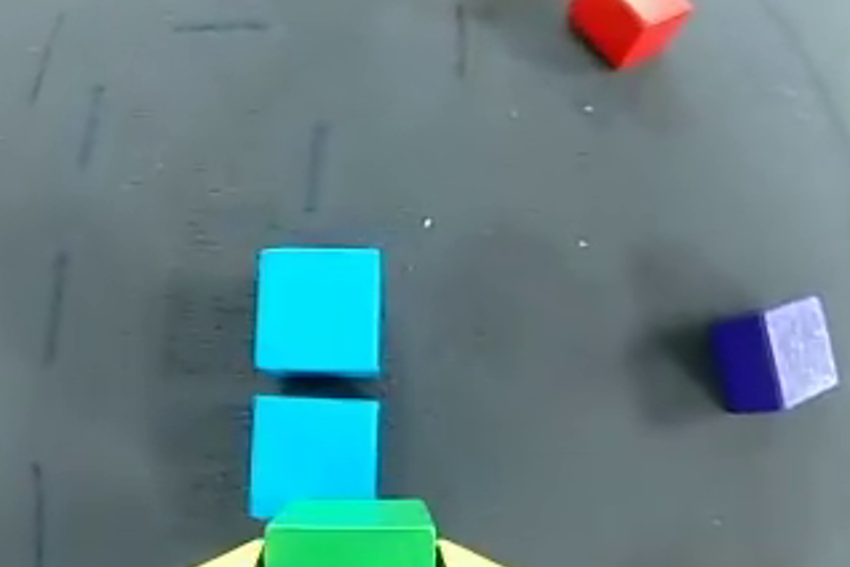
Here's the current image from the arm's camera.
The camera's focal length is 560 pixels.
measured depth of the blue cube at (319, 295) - 5.4 inches.
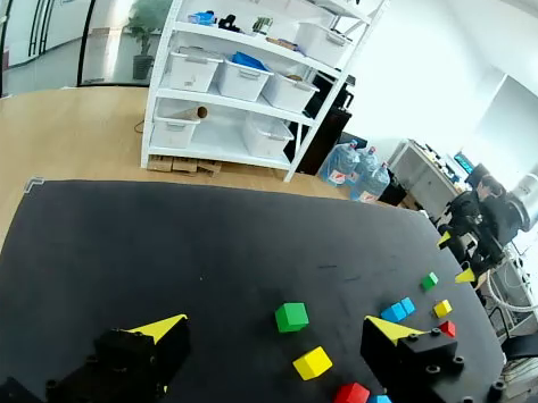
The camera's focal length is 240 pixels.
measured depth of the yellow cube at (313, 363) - 9.8 inches.
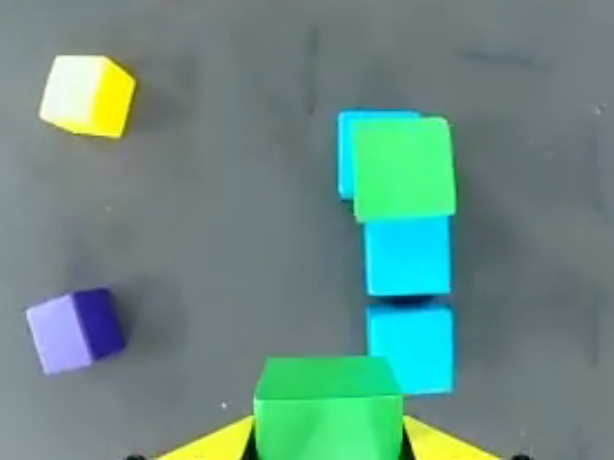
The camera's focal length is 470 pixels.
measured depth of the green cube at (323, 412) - 3.4 inches.
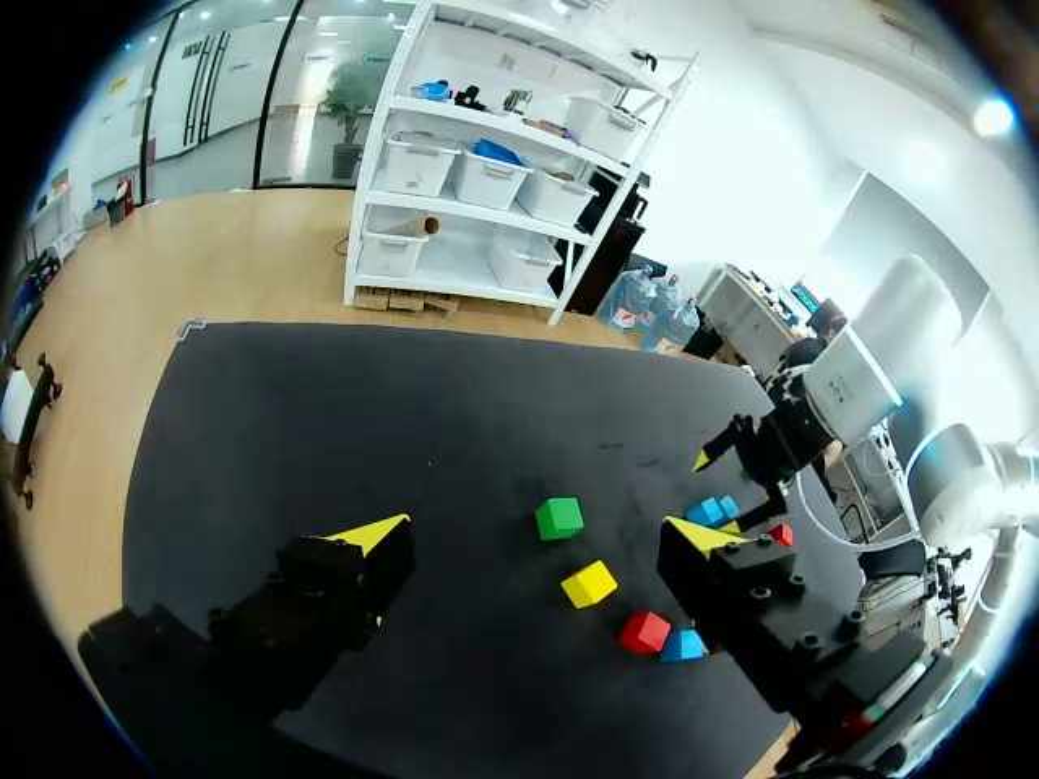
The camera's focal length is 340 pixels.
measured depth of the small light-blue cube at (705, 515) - 14.1 inches.
